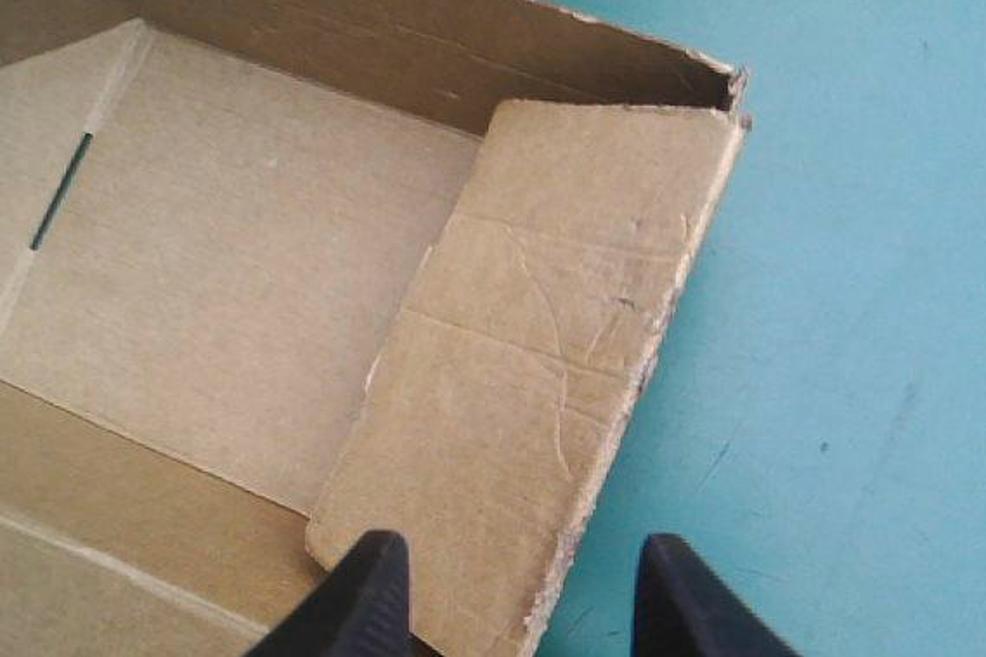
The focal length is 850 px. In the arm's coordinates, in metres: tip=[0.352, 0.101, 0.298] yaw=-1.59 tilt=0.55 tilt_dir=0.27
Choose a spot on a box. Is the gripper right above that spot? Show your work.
Box: pixel (326, 266)
Spot straight below the gripper: (575, 559)
Offset right in the image ~ -0.117 m
Offset up in the image ~ 0.112 m
Image right, in the arm's axes = (cos(yaw), sin(yaw)) = (cos(-1.59), sin(-1.59)) = (-0.019, -1.000)
Image up, in the arm's axes = (-sin(yaw), cos(yaw)) = (1.000, -0.019)
Move = offset right * image right + offset up * image up = -0.117 * (-0.019, -1.000) + 0.112 * (1.000, -0.019) = (0.114, 0.115) m
New position = tip + move = (0.352, 0.101) + (0.114, 0.115) = (0.466, 0.216) m
Distance to move = sqrt(0.114**2 + 0.115**2) = 0.162 m
Lined up (within 0.02 m)? 0.162 >= 0.02, so no
